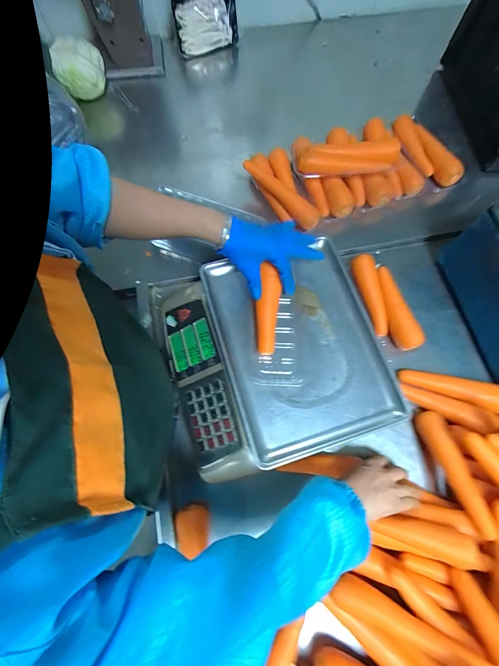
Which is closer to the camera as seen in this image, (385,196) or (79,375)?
(79,375)

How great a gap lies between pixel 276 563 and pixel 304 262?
0.435 meters

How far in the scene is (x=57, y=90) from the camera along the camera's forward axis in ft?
2.152

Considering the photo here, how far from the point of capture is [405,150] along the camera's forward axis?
27.28 inches

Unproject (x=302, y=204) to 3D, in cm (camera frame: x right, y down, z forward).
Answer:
(11.2, -26.9, 63.9)

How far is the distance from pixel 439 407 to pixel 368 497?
232 mm

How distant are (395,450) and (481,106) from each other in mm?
788

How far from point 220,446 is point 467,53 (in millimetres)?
1158

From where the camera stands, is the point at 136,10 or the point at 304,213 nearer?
the point at 304,213

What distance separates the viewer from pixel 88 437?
24.6 centimetres

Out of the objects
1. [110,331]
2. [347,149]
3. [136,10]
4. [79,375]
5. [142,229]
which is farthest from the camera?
[136,10]

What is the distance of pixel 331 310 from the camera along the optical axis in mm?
515

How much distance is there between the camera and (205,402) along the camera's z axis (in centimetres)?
51.0

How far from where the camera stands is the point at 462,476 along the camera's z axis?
47.2cm

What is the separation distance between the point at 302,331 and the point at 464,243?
1.387 feet

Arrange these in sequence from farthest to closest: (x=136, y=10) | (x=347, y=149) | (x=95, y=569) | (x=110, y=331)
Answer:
(x=136, y=10) → (x=347, y=149) → (x=110, y=331) → (x=95, y=569)

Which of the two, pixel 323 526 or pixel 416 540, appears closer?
pixel 323 526

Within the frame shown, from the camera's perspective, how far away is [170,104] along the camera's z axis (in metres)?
0.973

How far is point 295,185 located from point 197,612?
0.727 metres

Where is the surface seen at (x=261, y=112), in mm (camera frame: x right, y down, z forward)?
(41, -725, 1002)

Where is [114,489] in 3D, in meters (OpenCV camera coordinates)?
(-0.112, 0.130, 0.252)

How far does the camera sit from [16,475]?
7.64 inches

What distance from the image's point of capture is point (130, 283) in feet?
2.087
